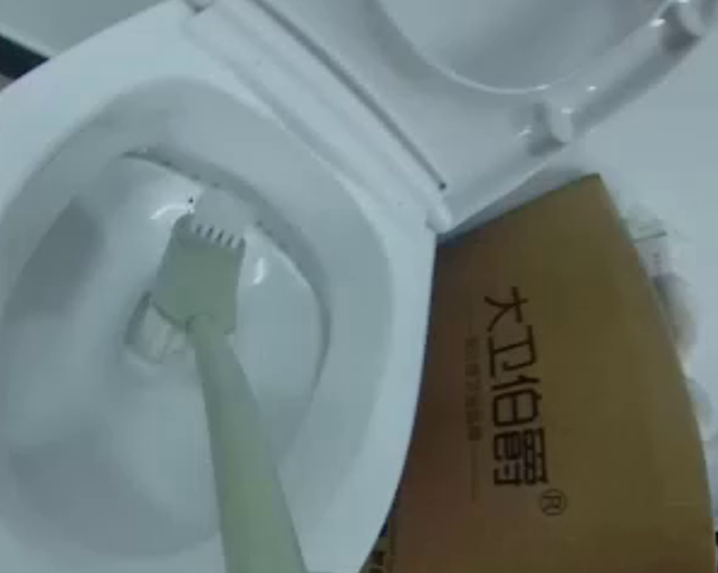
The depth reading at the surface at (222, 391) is 11.0 centimetres.
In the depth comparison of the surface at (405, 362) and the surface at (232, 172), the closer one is the surface at (405, 362).
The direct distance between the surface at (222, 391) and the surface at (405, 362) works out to 22.2 centimetres.
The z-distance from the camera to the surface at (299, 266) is 45.6 centimetres.
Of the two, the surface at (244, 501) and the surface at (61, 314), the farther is the surface at (61, 314).
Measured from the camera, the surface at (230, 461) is 8.9 centimetres away.
